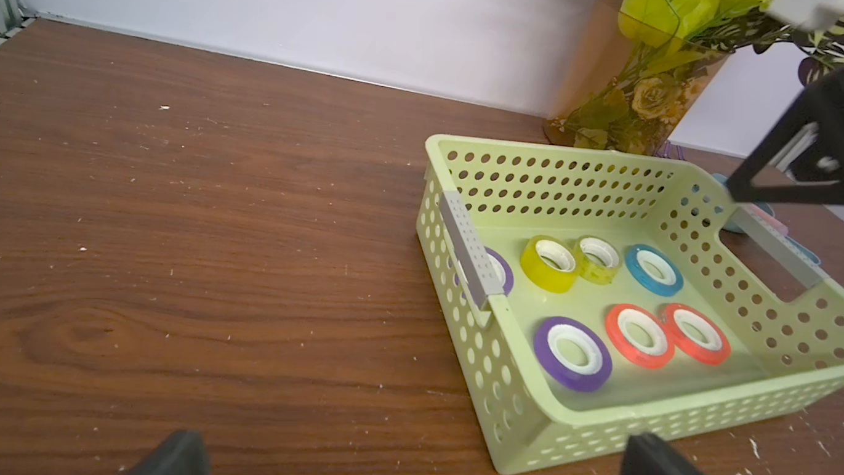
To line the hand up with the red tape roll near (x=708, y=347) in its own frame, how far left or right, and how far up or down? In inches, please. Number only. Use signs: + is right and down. 9.5, 6.5
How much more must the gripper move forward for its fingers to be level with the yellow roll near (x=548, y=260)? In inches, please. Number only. 10.0
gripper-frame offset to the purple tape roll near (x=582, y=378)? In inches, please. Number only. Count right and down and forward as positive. 4.5, 5.5, 5.6
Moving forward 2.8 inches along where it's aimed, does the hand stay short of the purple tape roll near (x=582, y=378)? yes
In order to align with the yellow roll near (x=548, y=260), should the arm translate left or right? right
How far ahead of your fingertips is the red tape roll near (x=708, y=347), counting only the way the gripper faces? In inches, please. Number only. 7.6
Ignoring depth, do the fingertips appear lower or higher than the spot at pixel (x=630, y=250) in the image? lower
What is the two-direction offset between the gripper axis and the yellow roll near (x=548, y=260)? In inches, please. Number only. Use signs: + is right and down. 4.7, 4.9
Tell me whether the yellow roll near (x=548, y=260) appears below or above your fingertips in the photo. above
